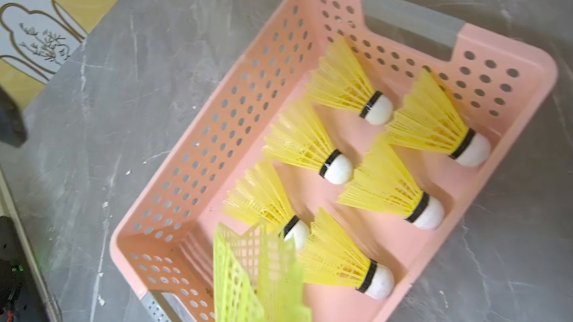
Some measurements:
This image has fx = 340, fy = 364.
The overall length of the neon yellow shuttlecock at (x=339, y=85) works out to 6.9 cm.
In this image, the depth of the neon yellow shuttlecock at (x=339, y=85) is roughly 30.6 cm.
